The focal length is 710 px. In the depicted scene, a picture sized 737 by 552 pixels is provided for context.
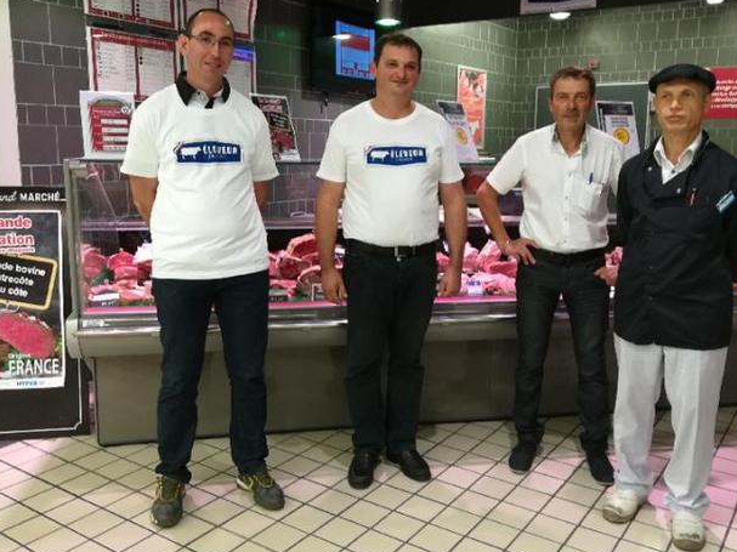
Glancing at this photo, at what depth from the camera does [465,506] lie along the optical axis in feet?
9.57

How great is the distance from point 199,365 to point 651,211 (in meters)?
1.80

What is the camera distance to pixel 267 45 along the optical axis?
5.86 meters

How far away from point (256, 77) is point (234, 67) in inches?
11.1

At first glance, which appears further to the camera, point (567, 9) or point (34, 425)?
point (567, 9)

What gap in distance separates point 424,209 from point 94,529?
178 cm

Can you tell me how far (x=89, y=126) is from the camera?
10.0 ft

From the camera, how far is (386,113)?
9.42 ft

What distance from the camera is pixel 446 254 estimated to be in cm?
399

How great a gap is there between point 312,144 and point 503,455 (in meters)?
3.83

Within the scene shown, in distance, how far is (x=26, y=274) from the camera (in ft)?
11.2

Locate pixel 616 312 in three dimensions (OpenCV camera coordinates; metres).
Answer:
(0.96, 0.14, 2.74)

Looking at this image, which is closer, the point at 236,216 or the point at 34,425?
the point at 236,216

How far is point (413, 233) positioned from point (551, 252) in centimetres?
62

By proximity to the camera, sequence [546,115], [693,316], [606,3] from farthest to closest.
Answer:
[546,115] > [606,3] > [693,316]

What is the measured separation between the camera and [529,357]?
3.17 m

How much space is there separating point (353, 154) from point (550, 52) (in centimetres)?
715

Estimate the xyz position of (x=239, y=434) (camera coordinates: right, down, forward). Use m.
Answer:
(-0.53, 0.65, 2.95)

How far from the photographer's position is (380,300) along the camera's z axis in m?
2.94

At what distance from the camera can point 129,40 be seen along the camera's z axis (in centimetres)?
475

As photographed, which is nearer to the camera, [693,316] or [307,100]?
[693,316]

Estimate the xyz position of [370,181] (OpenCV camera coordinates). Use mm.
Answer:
(10, -380, 2843)

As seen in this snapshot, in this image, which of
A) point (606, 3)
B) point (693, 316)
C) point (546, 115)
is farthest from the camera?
point (546, 115)
